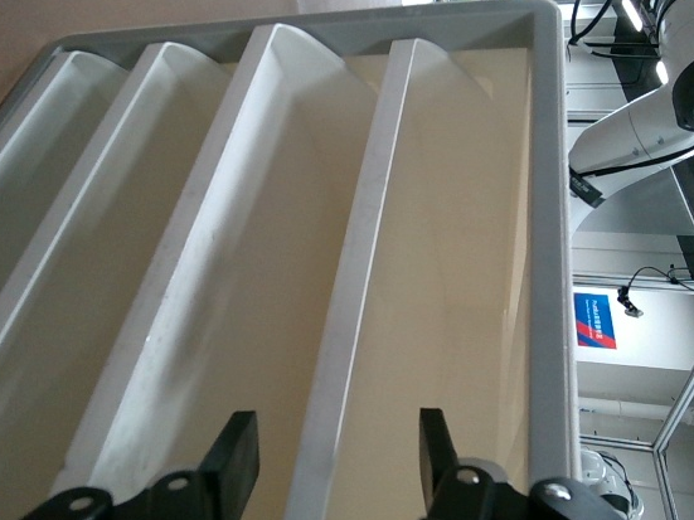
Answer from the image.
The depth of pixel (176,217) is 18.6 cm.
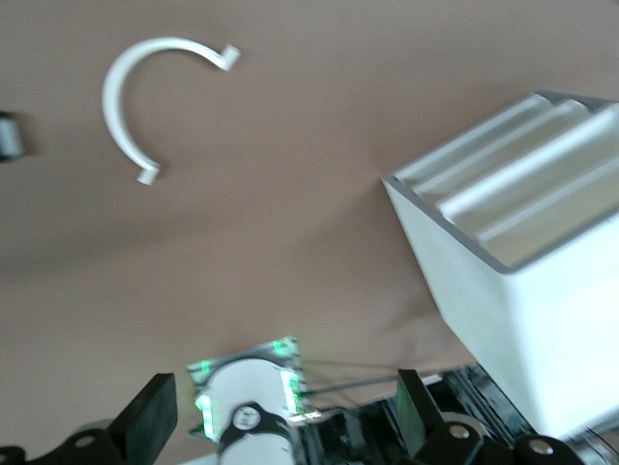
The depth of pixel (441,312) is 72.7 cm.
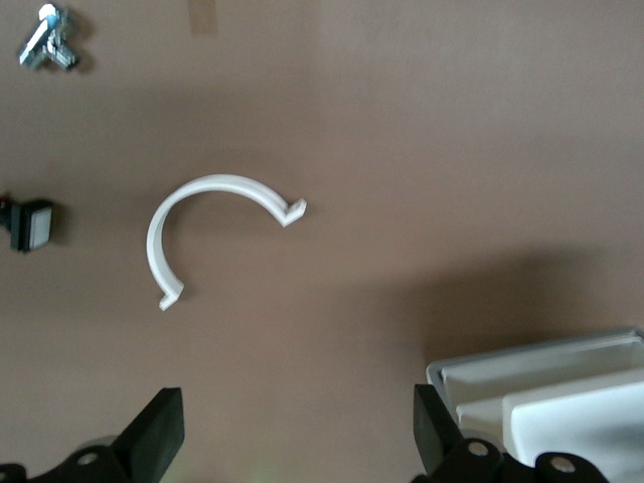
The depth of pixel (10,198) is 39.7 cm.
